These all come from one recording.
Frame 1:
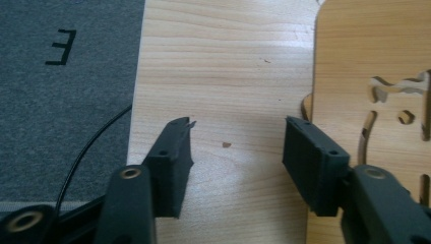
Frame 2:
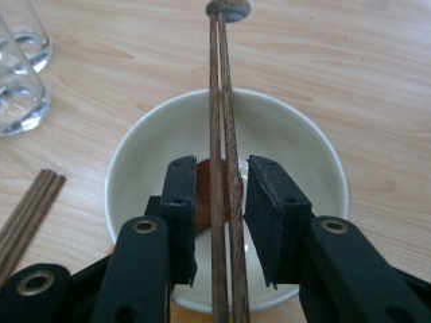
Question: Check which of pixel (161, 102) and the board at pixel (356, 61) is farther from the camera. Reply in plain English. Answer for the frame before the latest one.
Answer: Pixel (161, 102) lies farther out.

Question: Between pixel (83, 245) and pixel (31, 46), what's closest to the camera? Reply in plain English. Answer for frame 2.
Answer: That would be pixel (83, 245).

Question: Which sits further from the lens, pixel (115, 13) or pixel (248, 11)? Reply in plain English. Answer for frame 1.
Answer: I think pixel (115, 13).

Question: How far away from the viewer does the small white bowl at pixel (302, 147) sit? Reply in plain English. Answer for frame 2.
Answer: Close to 6.7 inches.

